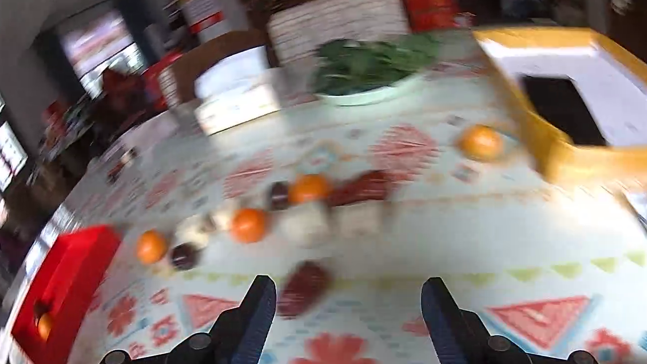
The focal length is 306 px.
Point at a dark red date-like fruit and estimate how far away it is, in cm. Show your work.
Position in the image: (304, 286)
Edges: (287, 279), (316, 303)
Size in the image = √((316 - 287)² + (303 - 279)²) = 38 px
Physical size ≈ 2.4 cm
Depth = focal length · physical size / size in the image = 306 · 2.4 / 38 = 19.3 cm
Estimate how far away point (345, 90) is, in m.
0.397
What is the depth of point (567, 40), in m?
0.347
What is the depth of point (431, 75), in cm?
40.6
